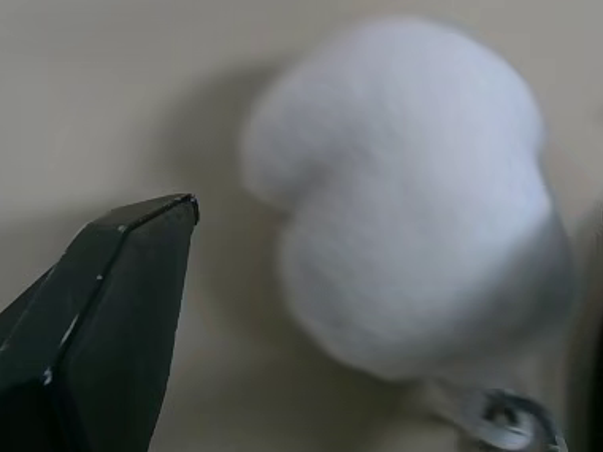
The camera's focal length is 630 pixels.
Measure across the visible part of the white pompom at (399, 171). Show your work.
Real size: about 6.2 cm
Edge pixels: (350, 27), (473, 383)
Size in the image = sqrt((473 - 350)^2 + (383 - 27)^2) = 377 px
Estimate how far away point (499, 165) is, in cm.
9.3
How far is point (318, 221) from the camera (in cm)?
9.6
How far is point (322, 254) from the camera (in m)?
0.10
